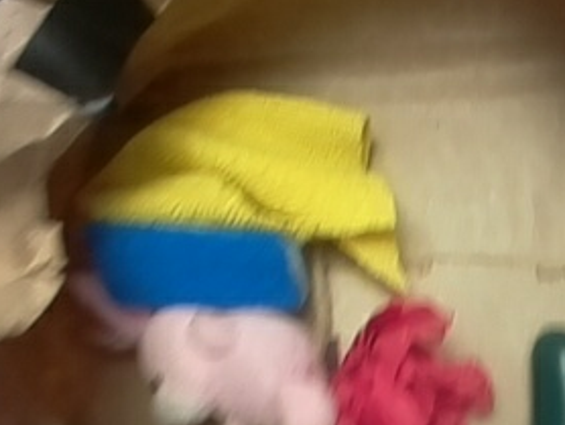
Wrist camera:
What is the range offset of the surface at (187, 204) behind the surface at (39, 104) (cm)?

4.1 centimeters

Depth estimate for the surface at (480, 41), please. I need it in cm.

25.3 centimeters

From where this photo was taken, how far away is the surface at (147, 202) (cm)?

23.3 centimeters

